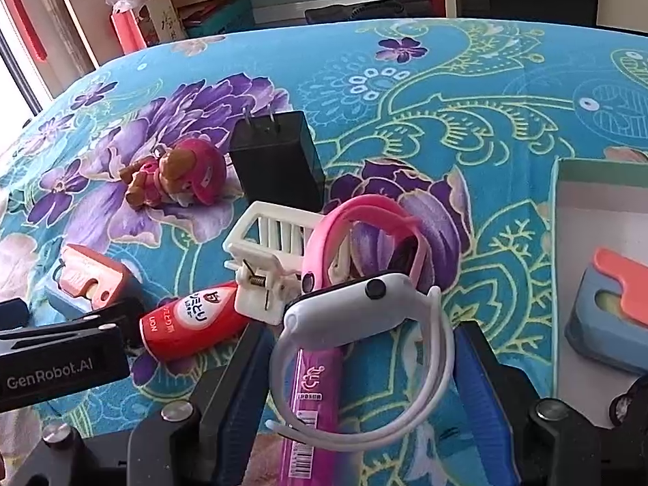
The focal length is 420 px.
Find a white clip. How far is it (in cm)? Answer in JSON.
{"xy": [267, 264], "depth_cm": 16.0}
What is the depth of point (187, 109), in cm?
33.5
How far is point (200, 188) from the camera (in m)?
0.23
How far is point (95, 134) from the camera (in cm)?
34.1
